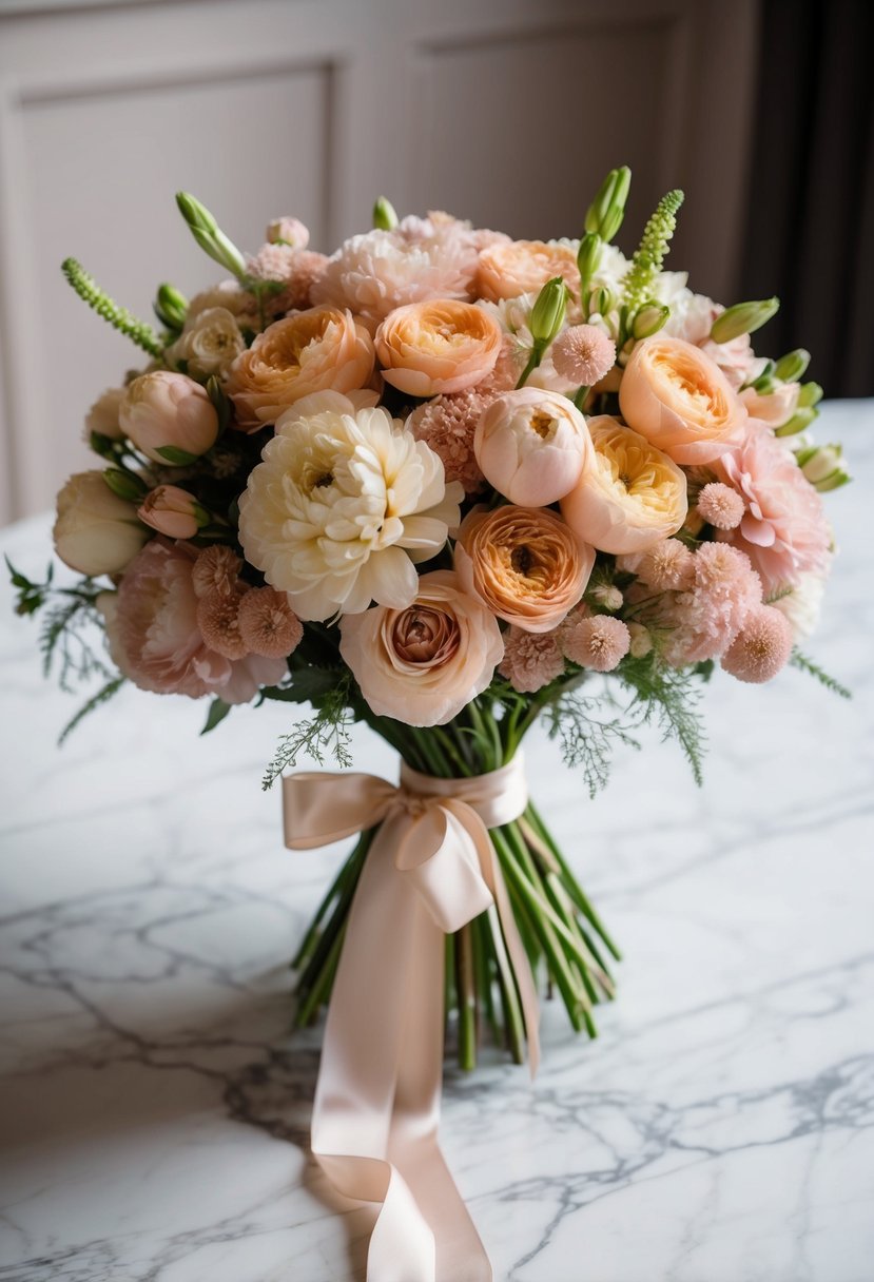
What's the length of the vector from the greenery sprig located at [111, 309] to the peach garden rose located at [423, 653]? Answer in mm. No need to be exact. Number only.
249
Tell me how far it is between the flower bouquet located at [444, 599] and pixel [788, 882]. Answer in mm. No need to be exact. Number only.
379
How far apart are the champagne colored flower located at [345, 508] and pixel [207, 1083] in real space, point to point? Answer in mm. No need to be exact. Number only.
335
